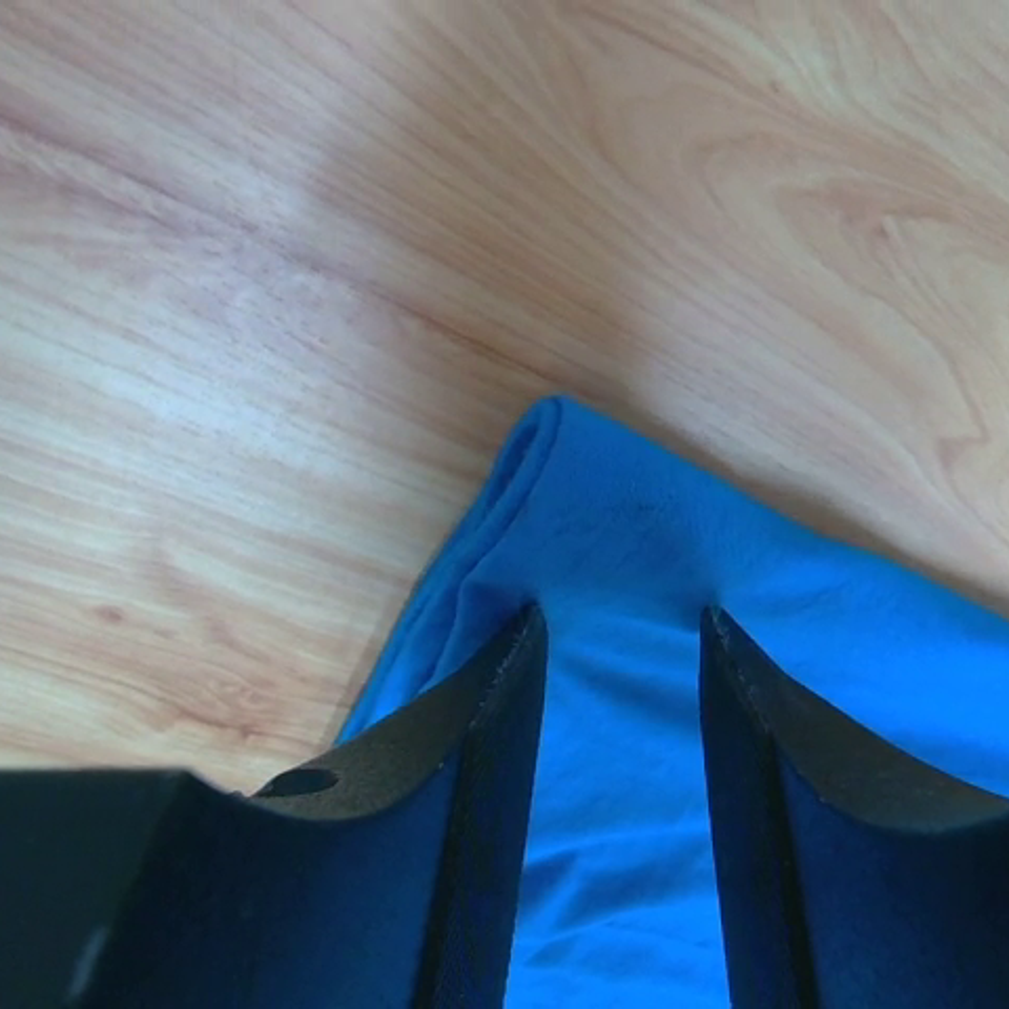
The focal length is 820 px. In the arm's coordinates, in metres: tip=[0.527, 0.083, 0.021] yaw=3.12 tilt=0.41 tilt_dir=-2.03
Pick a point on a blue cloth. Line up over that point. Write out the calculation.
Blue cloth: at (591, 524)
Spot straight below the gripper: (617, 614)
Error right in the picture: about -0.004 m
Error up in the picture: about 0.021 m
Picture right, in the arm's axes = (cos(yaw), sin(yaw)) = (cos(3.12), sin(3.12)) = (-1.000, 0.022)
Picture up, in the arm's axes = (-sin(yaw), cos(yaw)) = (-0.022, -1.000)
Move = error right * picture right + error up * picture up = -0.004 * (-1.000, 0.022) + 0.021 * (-0.022, -1.000) = (0.004, -0.021) m
New position = tip + move = (0.527, 0.083) + (0.004, -0.021) = (0.531, 0.062) m
Distance to move = sqrt(0.004^2 + (-0.021)^2) = 0.021 m
Lined up before moving (within 0.02 m)? 0.021 >= 0.02, so no
